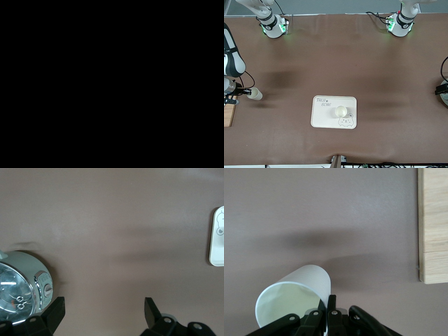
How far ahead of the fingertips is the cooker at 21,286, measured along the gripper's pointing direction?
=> 27.3 cm
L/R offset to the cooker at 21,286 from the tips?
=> Left 29.3 cm
